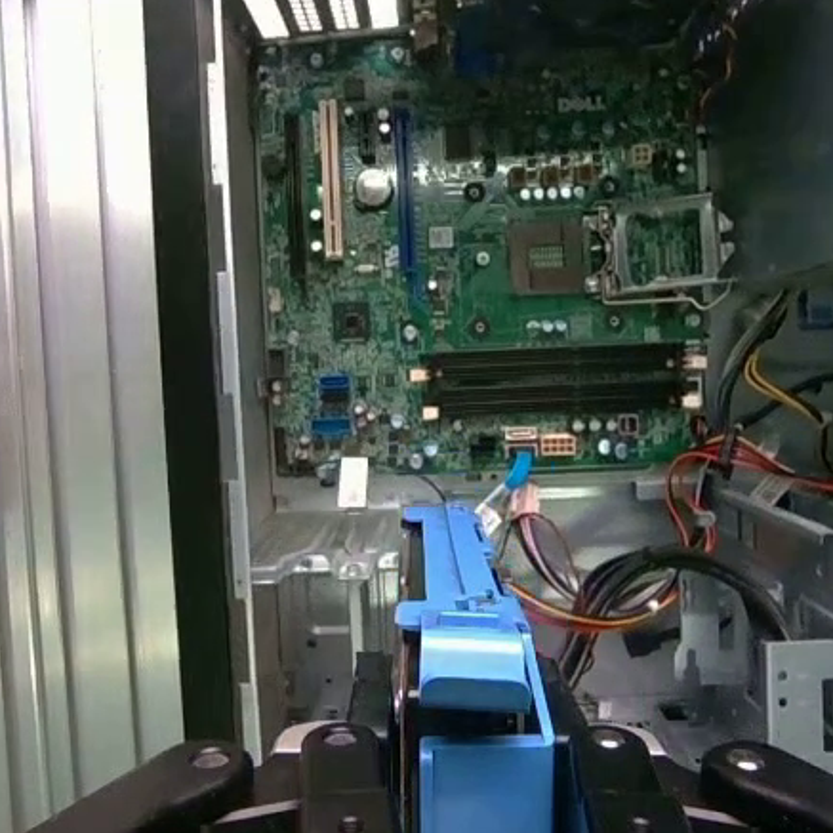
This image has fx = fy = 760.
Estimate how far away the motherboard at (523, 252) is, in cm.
41.1
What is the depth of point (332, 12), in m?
0.39
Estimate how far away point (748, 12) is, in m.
0.36
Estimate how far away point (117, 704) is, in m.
0.46
